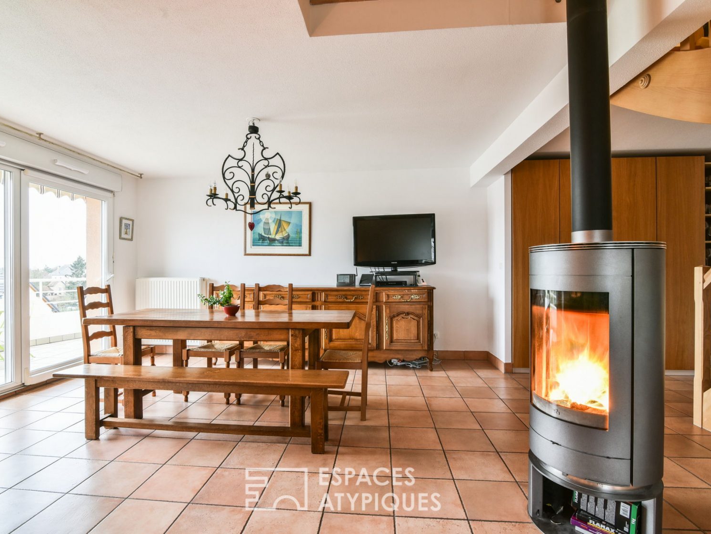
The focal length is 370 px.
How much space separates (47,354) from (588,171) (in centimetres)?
531

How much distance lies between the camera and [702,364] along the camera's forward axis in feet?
8.92

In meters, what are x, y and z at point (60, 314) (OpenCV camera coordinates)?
(-3.29, 0.53, 4.02)

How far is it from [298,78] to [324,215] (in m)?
2.50

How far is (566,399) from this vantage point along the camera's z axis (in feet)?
5.06

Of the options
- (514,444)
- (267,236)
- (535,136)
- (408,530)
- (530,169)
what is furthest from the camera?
(267,236)

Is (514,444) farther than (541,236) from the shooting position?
No

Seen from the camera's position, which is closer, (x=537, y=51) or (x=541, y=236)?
(x=537, y=51)

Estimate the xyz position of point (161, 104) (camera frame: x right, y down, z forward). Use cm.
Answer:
(-145, -121, 271)

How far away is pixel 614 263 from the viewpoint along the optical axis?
1.39 metres

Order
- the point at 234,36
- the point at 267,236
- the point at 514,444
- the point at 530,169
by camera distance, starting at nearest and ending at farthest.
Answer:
1. the point at 234,36
2. the point at 514,444
3. the point at 530,169
4. the point at 267,236

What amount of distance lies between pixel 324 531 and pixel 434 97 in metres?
2.65

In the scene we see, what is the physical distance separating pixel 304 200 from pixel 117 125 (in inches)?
86.8

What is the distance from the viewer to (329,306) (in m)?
4.30

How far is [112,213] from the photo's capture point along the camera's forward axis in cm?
453

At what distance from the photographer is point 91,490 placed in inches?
70.3

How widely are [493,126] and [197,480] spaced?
3354mm

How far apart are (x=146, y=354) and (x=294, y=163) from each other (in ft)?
8.41

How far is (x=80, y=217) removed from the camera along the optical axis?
166 inches

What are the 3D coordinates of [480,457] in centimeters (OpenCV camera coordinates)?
(72, 111, 218)

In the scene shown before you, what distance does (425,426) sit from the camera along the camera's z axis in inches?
104

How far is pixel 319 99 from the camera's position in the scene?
105 inches

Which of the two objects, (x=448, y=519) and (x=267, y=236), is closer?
(x=448, y=519)
